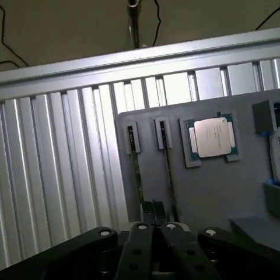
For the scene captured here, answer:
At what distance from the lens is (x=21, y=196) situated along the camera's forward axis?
0.281 metres

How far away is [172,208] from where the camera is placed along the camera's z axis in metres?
0.269

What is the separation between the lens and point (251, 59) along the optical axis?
0.282 meters

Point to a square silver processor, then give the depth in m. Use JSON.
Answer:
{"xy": [212, 137], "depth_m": 0.259}

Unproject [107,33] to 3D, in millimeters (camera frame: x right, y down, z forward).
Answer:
(-161, -531, 1135)

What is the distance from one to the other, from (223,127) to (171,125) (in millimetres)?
57

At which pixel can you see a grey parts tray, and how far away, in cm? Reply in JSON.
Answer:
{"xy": [221, 193], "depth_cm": 27.1}

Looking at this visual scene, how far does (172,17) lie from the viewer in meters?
1.105

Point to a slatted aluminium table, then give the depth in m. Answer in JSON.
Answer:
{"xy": [35, 176], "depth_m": 0.281}

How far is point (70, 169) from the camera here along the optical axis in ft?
0.921

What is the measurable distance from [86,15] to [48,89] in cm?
103.9

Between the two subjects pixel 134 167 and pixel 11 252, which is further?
pixel 11 252

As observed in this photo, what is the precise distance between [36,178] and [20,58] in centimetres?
109.3

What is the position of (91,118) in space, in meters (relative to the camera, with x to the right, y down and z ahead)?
(-0.060, -0.026, 0.283)

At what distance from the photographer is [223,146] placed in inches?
10.19

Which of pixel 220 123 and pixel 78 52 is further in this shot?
pixel 78 52

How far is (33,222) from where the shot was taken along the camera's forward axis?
10.99 inches

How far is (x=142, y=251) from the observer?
84 mm

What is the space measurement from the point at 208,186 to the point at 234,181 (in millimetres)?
31

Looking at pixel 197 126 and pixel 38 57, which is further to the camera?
pixel 38 57
